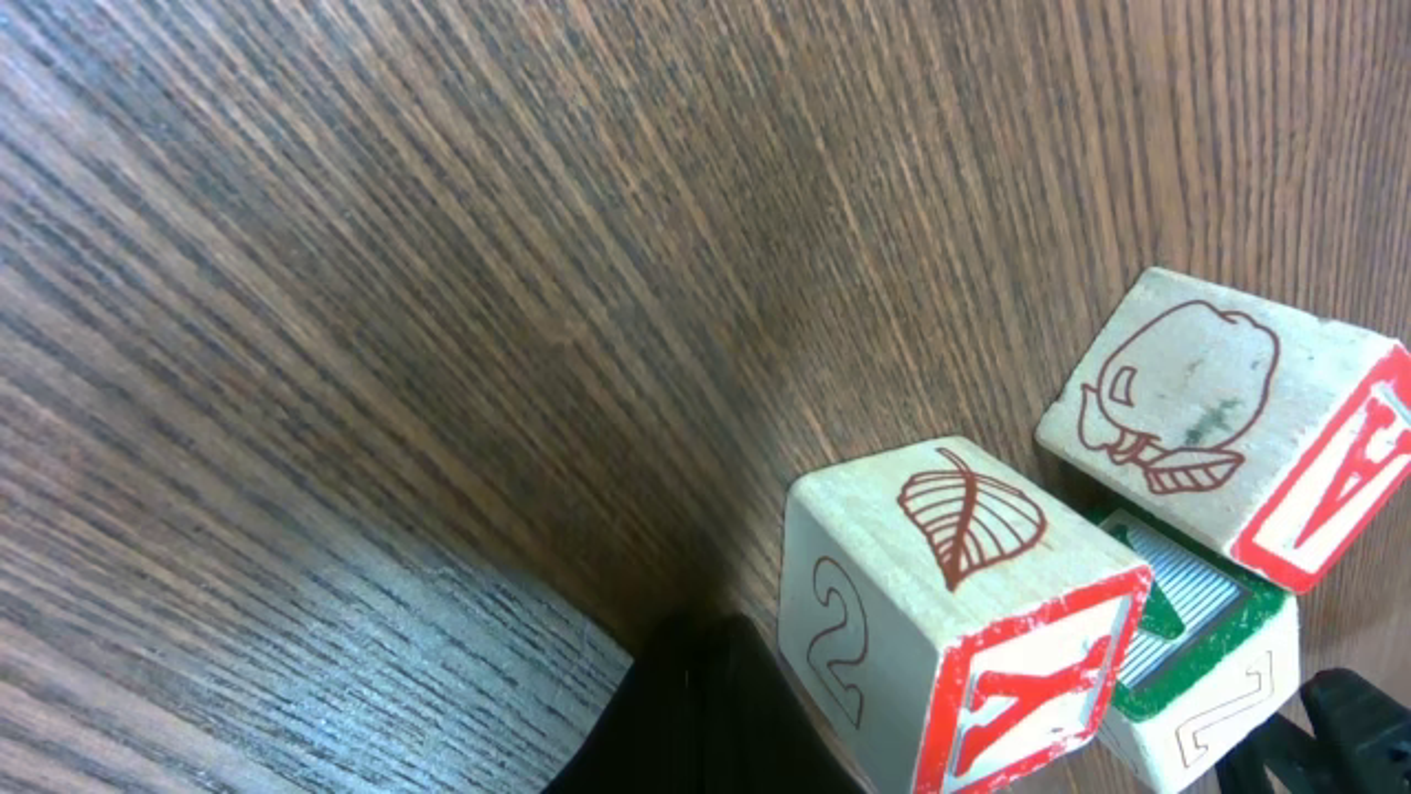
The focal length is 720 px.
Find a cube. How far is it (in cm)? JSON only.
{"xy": [962, 596], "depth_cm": 7.2}
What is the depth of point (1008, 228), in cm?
8.7
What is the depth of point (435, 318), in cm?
6.5
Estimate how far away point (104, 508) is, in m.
0.061
